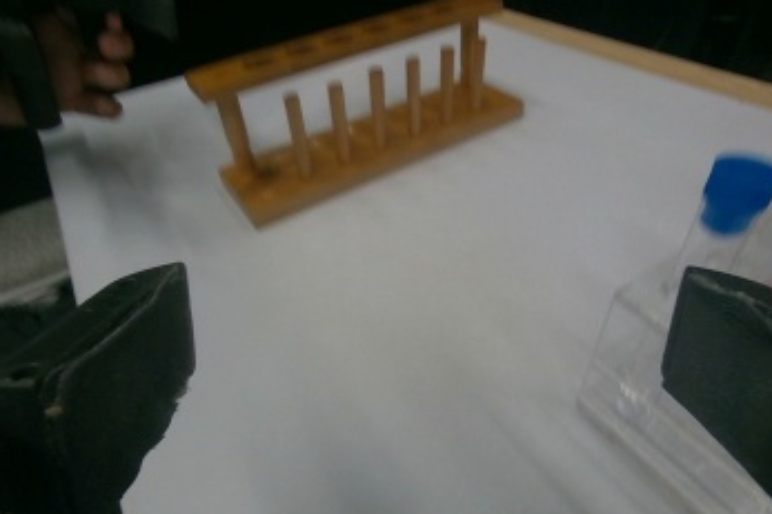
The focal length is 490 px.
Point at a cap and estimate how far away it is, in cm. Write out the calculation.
Pixel: (746, 174)
Edges: (717, 233), (755, 155)
Apparent span = √((755 - 717)² + (233 - 155)²) = 87 px
Real span ≈ 2.3 cm
Distance = focal length · real span / apparent span = 490 · 2.3 / 87 = 13.0 cm
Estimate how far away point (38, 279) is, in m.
1.268
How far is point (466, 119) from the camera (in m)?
0.376
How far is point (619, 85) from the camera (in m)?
0.433
